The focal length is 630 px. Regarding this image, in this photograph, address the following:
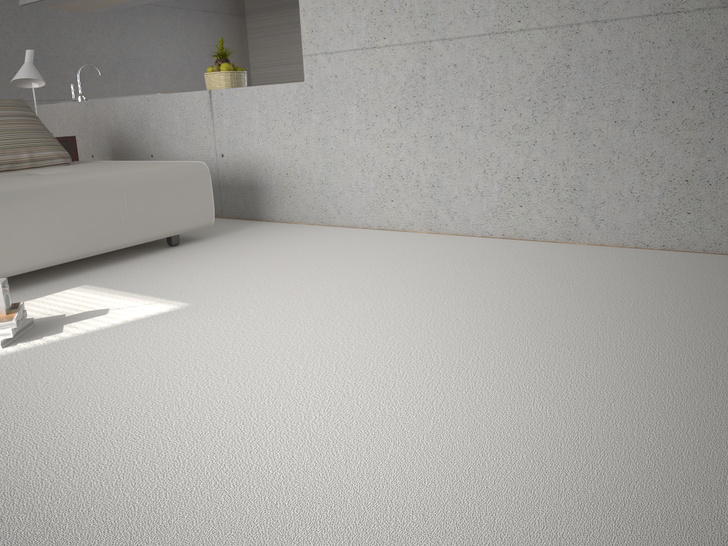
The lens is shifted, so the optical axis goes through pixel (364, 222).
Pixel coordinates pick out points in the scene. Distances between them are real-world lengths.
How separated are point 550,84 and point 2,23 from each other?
615cm

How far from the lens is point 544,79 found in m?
3.46

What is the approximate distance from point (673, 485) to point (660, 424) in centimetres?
27

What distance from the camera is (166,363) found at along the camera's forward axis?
2.13 m

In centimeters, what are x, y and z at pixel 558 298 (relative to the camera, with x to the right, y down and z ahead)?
(80, 31, 259)

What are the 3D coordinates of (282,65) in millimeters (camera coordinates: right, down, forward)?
(-1248, -2406, 9634)

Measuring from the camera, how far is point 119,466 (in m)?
1.52

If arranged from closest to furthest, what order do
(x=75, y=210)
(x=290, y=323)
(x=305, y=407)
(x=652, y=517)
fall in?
(x=652, y=517)
(x=305, y=407)
(x=290, y=323)
(x=75, y=210)

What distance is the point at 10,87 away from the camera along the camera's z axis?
693cm

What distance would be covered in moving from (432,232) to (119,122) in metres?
3.17

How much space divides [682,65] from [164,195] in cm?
295

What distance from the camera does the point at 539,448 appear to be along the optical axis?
58.8 inches

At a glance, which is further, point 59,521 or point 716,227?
point 716,227

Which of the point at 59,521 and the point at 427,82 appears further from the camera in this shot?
the point at 427,82

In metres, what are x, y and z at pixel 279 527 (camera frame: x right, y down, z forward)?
(-0.17, 0.61, 1.26)

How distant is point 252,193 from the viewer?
484cm

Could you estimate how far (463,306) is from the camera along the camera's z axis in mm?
2551

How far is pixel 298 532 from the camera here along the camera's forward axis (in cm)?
124

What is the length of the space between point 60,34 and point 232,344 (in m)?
6.52

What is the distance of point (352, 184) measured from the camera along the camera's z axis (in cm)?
430

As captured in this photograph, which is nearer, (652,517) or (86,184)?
(652,517)

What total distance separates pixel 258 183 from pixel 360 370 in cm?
300

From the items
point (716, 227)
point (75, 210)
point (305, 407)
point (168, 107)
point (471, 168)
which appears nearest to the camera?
point (305, 407)
